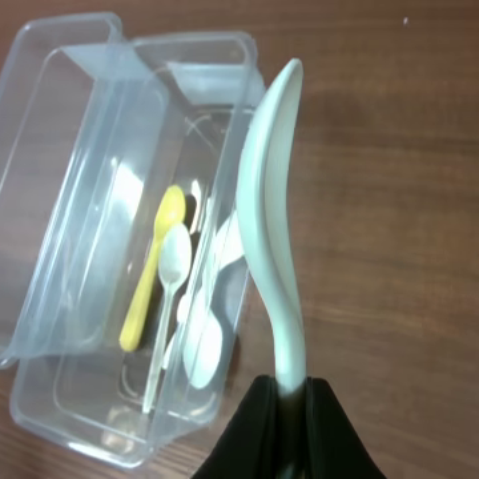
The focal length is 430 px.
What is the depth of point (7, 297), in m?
0.470
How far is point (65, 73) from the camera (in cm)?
47.1
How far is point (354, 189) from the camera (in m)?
0.371
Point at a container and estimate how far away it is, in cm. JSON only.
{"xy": [117, 119], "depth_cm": 38.2}
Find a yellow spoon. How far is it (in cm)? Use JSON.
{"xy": [170, 210], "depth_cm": 41.3}
